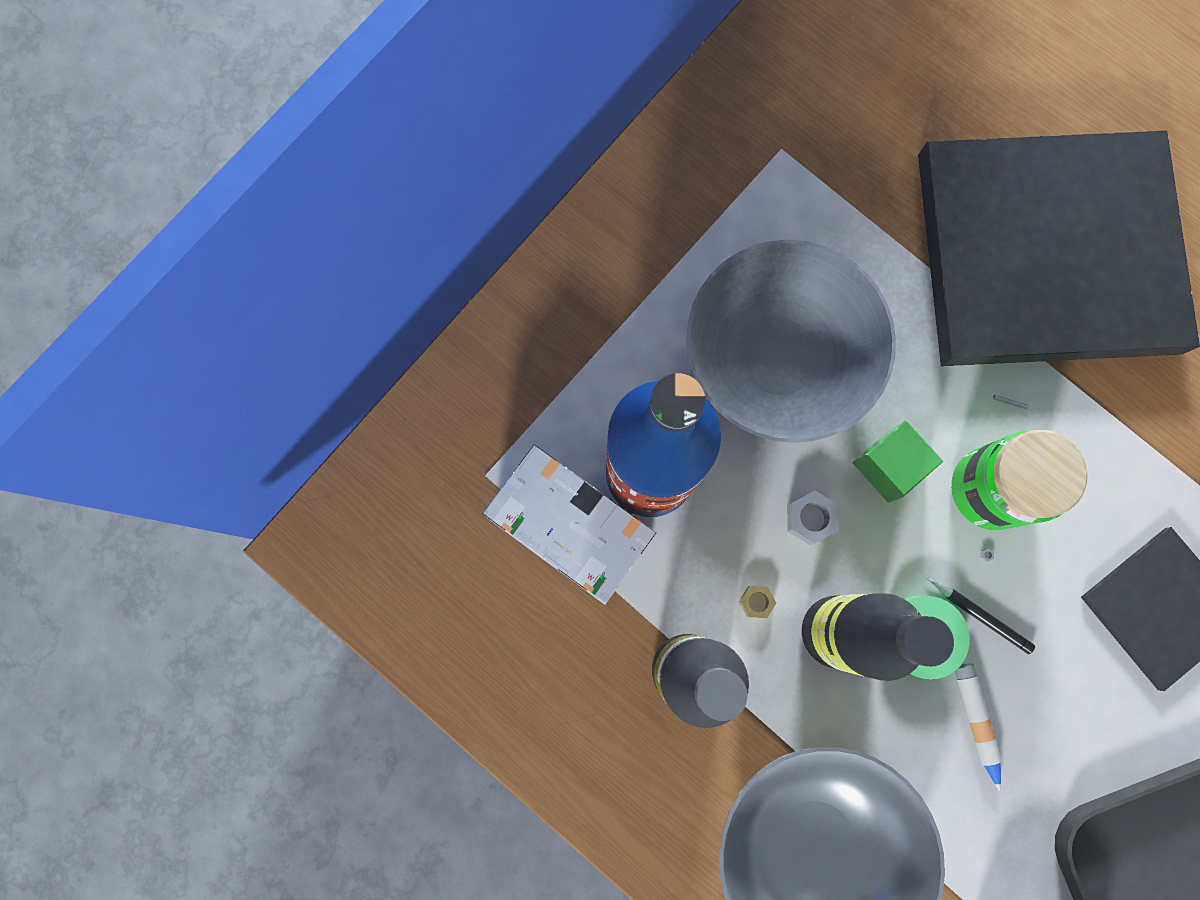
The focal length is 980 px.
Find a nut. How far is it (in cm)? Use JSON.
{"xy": [826, 510], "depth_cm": 81.9}
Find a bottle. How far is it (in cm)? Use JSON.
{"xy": [874, 636], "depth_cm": 64.7}
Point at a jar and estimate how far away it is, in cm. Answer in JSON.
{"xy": [1019, 480], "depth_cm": 73.6}
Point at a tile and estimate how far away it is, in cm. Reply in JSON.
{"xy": [1154, 607], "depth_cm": 81.3}
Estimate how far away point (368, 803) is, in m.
1.546
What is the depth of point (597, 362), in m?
0.855
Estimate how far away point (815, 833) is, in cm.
79.0
